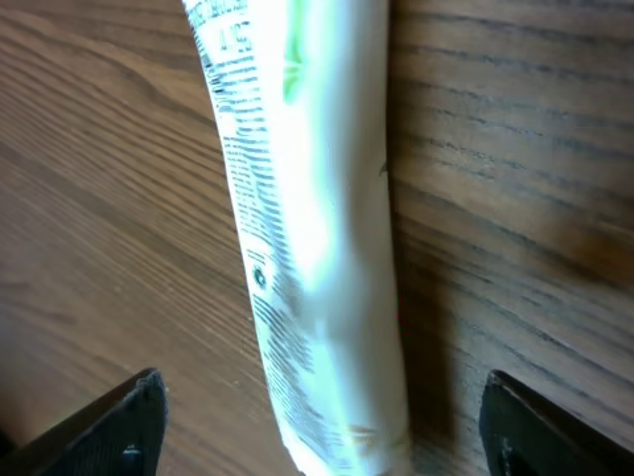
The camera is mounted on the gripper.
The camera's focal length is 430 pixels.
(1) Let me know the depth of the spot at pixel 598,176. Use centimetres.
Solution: 10.1 centimetres from the camera.
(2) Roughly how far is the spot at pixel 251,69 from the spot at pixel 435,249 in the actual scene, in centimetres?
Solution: Just about 7.2 centimetres.
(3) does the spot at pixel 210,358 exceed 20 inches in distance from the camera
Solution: Nope
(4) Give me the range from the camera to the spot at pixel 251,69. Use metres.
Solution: The depth is 0.107 metres.
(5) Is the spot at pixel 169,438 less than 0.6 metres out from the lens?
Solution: Yep
